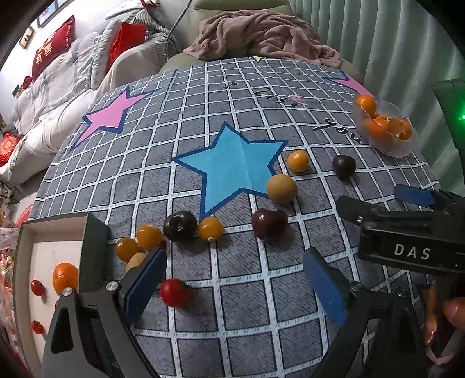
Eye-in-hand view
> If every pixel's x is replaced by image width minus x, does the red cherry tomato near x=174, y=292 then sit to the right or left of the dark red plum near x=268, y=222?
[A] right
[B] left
A
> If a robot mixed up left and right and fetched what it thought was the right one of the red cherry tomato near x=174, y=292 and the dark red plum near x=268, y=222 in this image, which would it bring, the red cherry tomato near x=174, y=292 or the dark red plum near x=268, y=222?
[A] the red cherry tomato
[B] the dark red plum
A
